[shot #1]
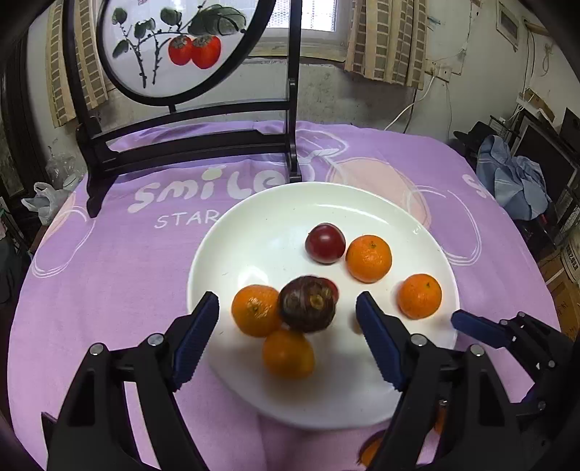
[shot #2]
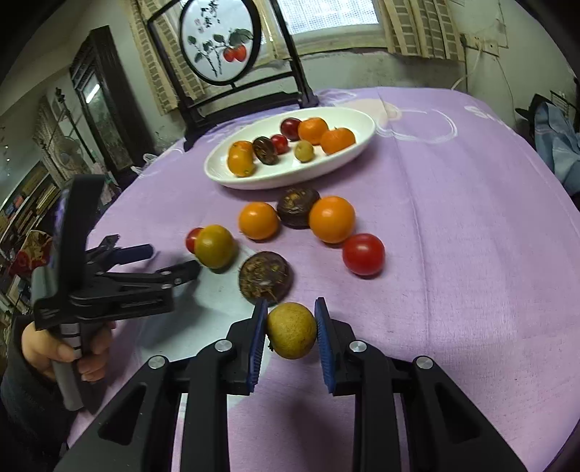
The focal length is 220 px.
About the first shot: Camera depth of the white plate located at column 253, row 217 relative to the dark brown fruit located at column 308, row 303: farther.
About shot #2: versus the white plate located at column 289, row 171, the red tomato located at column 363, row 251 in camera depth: closer
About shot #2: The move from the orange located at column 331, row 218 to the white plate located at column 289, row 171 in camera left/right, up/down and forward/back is 32 mm to the left, 52 mm up and 43 mm forward.
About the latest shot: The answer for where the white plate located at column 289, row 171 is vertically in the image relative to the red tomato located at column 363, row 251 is up.
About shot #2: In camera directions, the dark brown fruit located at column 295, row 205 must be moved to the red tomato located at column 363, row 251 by 45 mm to the right, 40 mm down and 53 mm back.
